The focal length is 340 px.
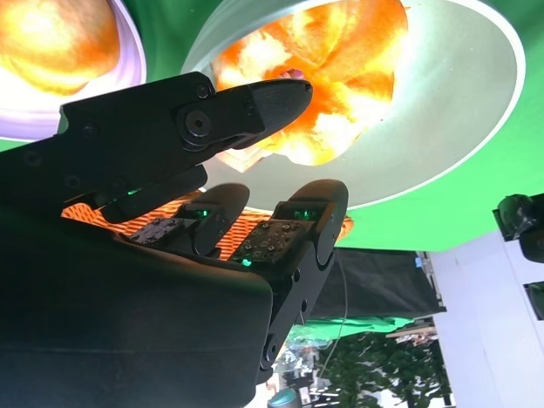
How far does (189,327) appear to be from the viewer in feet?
0.206

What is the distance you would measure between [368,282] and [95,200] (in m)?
1.047

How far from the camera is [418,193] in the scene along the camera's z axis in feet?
1.611

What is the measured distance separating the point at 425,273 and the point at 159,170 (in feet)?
3.852

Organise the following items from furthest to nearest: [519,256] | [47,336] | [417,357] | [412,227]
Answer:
[417,357]
[519,256]
[412,227]
[47,336]

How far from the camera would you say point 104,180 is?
7.0cm

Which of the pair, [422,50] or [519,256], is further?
[519,256]

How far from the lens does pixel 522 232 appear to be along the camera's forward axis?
244mm

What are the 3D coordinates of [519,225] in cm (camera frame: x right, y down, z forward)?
(17.8, 1.5, 24.0)

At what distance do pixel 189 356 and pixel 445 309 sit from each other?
1222mm

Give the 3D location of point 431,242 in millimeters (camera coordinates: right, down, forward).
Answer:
(336, 82, 711)

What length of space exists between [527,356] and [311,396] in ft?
5.051

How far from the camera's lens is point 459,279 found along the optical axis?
2.276 meters

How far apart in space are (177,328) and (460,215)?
0.627m

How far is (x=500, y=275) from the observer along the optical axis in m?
2.004

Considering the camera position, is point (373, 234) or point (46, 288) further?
point (373, 234)

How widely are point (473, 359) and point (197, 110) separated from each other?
2.691 metres

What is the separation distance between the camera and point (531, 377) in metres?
1.850

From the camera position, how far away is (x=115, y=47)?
20.7 centimetres

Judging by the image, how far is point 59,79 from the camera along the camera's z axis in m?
0.202

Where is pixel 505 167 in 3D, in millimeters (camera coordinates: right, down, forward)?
(312, -48, 446)

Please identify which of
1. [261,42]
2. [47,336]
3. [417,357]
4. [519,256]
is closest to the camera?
[47,336]

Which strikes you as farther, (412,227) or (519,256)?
(519,256)
